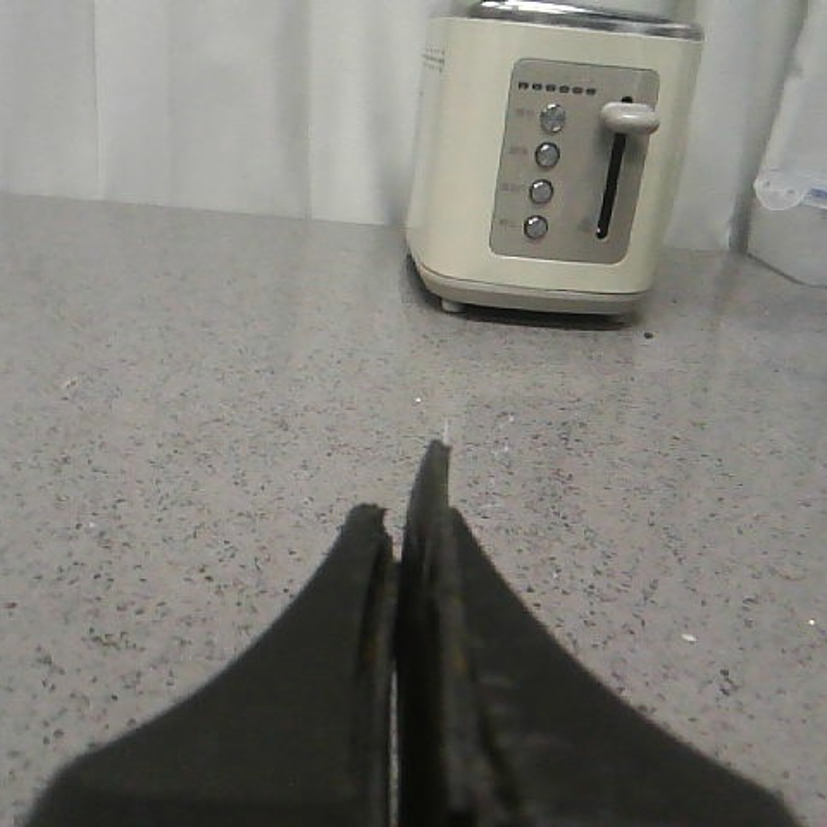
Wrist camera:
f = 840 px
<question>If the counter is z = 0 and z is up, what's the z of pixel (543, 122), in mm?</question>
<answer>Approximately 121 mm</answer>
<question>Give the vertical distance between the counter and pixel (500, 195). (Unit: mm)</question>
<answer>Approximately 79 mm</answer>
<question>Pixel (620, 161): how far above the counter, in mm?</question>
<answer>Approximately 105 mm</answer>
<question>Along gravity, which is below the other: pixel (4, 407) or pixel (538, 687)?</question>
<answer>Pixel (4, 407)</answer>
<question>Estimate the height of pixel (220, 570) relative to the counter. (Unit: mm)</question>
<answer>Approximately 0 mm</answer>
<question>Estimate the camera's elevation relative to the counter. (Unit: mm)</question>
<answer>Approximately 160 mm</answer>
